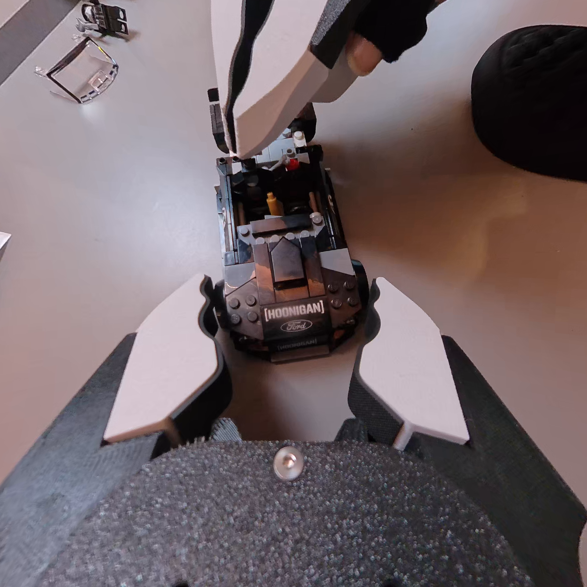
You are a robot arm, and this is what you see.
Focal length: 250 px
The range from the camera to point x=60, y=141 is 18.4 centimetres.
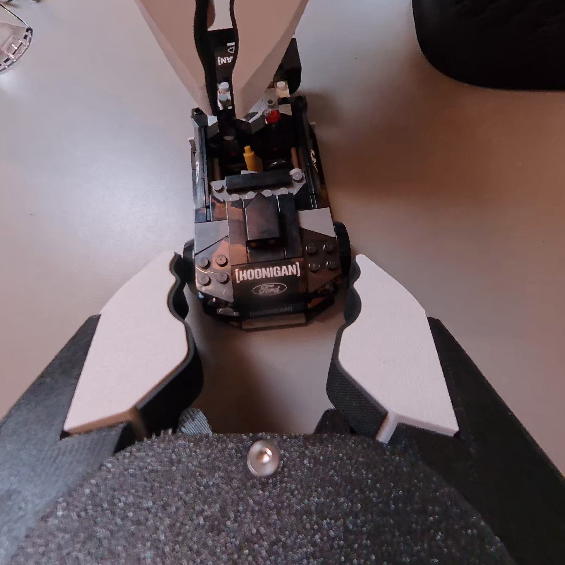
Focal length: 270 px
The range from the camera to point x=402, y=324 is 8.7 centimetres.
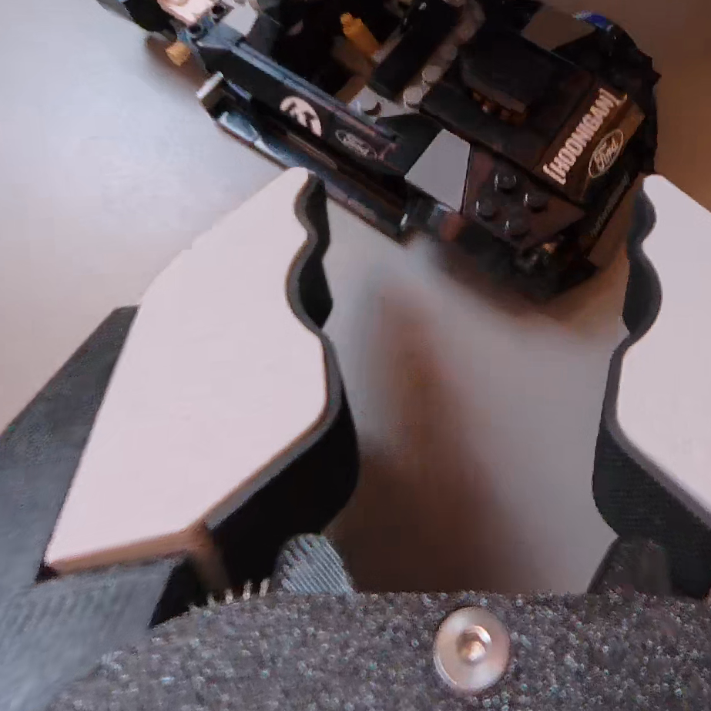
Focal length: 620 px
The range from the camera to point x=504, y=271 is 14.9 centimetres.
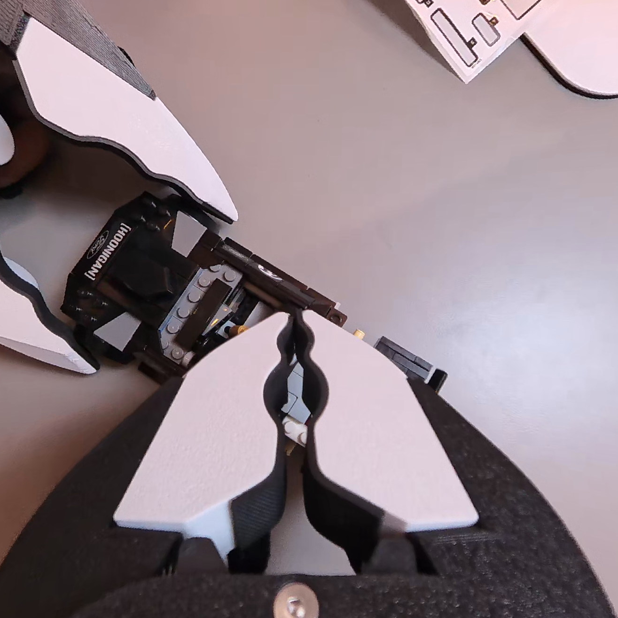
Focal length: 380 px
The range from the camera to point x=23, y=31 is 12.7 centimetres.
